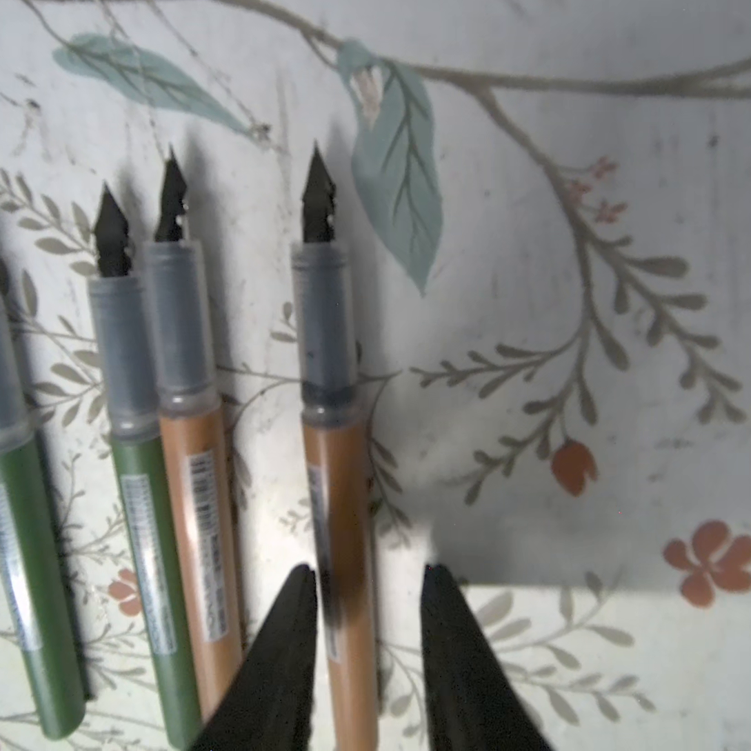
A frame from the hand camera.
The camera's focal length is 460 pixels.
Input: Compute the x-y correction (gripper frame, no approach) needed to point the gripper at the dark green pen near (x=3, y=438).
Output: 81 millimetres left, 23 millimetres up
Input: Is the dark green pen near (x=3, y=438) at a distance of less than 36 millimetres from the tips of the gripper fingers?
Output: no
